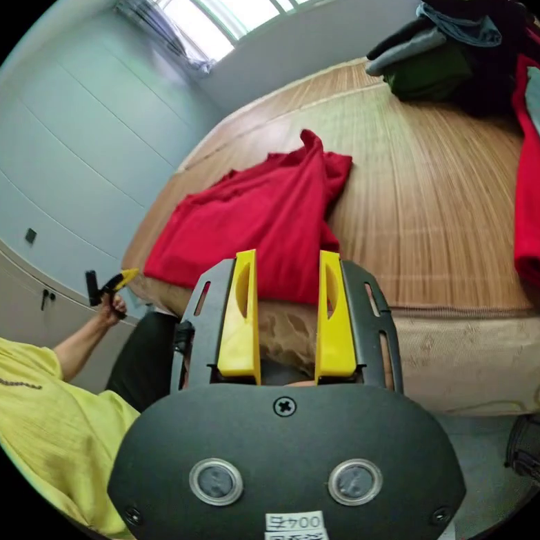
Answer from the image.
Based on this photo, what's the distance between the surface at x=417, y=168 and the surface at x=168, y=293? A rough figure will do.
668 mm.
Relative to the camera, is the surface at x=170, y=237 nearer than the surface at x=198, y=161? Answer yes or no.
Yes.
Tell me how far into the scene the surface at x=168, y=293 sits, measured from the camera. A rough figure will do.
532 mm.
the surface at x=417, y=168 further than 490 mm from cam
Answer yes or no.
No.
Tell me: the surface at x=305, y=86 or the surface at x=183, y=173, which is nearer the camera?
The surface at x=305, y=86.
